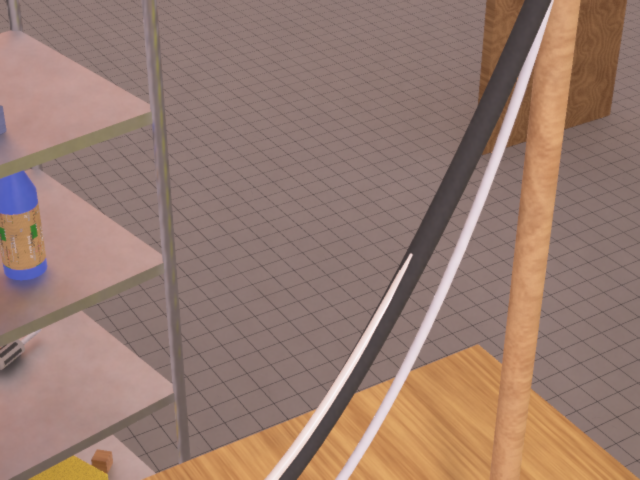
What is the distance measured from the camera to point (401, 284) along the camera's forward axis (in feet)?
1.801

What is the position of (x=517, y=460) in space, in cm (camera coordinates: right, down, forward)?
(11.6, 12.9, 69.2)

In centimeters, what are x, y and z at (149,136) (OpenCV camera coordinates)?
(-44.8, -27.2, 310.9)

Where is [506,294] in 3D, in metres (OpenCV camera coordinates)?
(0.395, 0.115, 2.504)

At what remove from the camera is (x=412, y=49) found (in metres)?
3.600

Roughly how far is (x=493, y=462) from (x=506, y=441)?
2.2 centimetres

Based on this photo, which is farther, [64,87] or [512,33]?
[64,87]

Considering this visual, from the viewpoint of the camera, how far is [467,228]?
571 millimetres

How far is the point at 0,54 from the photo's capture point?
147.7 centimetres

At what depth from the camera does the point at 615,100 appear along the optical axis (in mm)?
3304

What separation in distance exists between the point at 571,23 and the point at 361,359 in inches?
7.22

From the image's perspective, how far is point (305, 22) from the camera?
3.779 meters

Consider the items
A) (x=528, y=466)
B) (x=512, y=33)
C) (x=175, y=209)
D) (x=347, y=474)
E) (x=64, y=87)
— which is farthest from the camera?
(x=175, y=209)

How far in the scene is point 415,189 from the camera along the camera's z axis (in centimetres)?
287.9

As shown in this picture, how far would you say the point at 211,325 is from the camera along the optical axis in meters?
2.407

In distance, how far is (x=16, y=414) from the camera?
1526mm

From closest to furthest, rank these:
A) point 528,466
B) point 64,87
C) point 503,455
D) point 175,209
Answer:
point 503,455, point 528,466, point 64,87, point 175,209

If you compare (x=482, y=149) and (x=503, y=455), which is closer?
(x=482, y=149)

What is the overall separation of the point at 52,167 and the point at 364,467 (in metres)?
2.257

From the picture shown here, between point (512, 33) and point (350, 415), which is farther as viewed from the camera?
point (350, 415)

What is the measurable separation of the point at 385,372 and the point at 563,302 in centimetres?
45.0

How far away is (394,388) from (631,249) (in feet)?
7.134

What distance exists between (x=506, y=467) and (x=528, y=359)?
80 mm
